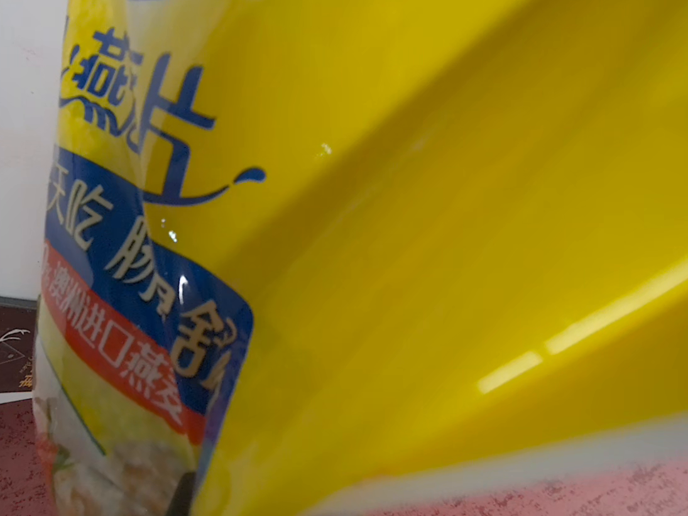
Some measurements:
How far from the camera would you say point x=281, y=489 is in millimetres? Digits only. -> 72
How far from the camera would you say point x=38, y=103 is in millimetres? Digits only. -> 265
How far from the camera would you say point x=28, y=47 is in millimetres? Digits only. -> 238
How far from the camera would you say point x=599, y=486 is in millimetres? Digits only. -> 521
How far from the camera would you say point x=471, y=506 is in millimetres? Digits only. -> 566
